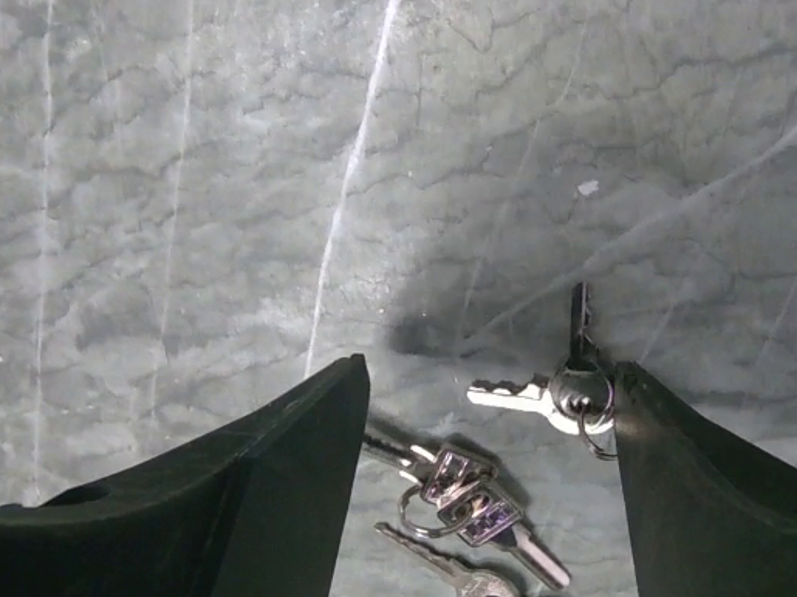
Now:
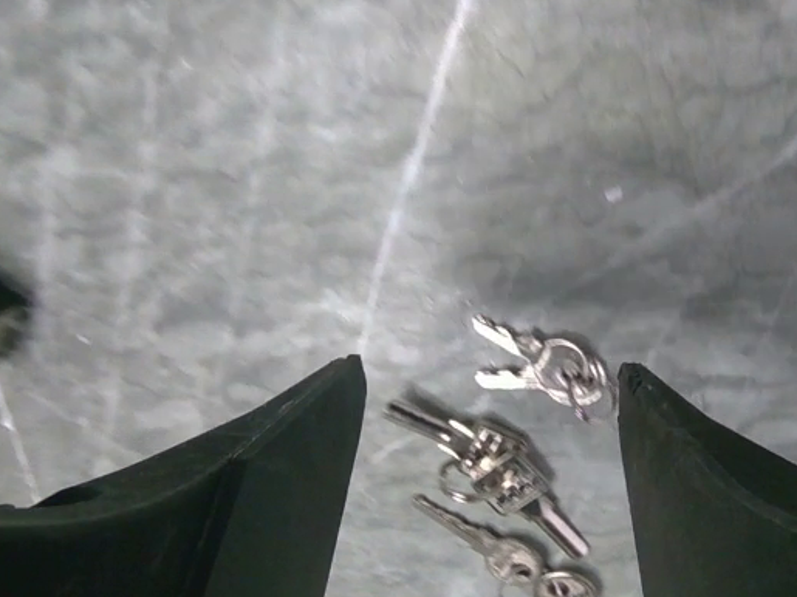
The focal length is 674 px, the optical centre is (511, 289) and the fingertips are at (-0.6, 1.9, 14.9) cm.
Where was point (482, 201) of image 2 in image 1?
[435, 197]
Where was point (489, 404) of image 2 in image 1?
[454, 425]
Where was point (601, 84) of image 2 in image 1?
[569, 56]
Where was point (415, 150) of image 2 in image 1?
[356, 140]
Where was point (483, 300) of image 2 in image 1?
[441, 311]
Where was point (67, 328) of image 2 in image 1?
out of view
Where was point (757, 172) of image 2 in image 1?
[756, 158]
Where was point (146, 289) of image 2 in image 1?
[63, 302]
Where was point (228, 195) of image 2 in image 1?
[145, 194]
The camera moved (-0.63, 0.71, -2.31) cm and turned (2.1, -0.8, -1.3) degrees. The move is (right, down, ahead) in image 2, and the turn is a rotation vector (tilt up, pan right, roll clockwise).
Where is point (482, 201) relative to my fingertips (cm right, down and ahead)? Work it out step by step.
Match in image 1: (435, 197)
Lens distortion: small
With the camera's turn undone = (435, 197) rotated by (-2.1, 0.8, 1.3) degrees = (447, 221)
Parallax in x = 447 − 482 = -35 px
Pixels from centre = 447 − 511 = -64 px
Depth = (focal length × move right − pixels from centre × move ahead) / parallax = (674 × (-0.63) − (-64) × (-2.31)) / (-35) = (-424.62 − 147.84) / (-35) = -572.46 / (-35) = 16.4 cm
Right of the camera = (x − centre x) × depth / focal length = (482 − 511) × 16.4 / 674 = -0.7 cm
Down from the camera = (y − centre y) × depth / focal length = (201 − 289) × 16.4 / 674 = -2.1 cm
From the fingertips = (right, down, depth) − fingertips = (-0.7, -2.1, 16.4) − (-0.6, 1.9, 14.9) = (-0.1, -4.0, 1.5) cm
Between the fingers? no
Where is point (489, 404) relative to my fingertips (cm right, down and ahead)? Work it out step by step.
Match in image 1: (454, 425)
Lens distortion: small
With the camera's turn undone = (454, 425) rotated by (-2.1, 0.8, 1.3) degrees = (460, 450)
Parallax in y = 450 − 404 = 46 px
Pixels from centre = 450 − 289 = 161 px
Depth = (focal length × move down − pixels from centre × move ahead) / parallax = (674 × 0.71 − 161 × (-2.31)) / 46 = (478.54 − (-371.91)) / 46 = 850.45 / 46 = 18.5 cm
Right of the camera = (x − centre x) × depth / focal length = (489 − 511) × 18.5 / 674 = -0.6 cm
Down from the camera = (y − centre y) × depth / focal length = (404 − 289) × 18.5 / 674 = 3.2 cm
From the fingertips = (right, down, depth) − fingertips = (-0.6, 3.2, 18.5) − (-0.6, 1.9, 14.9) = (0.0, 1.3, 3.6) cm
Between the fingers? no
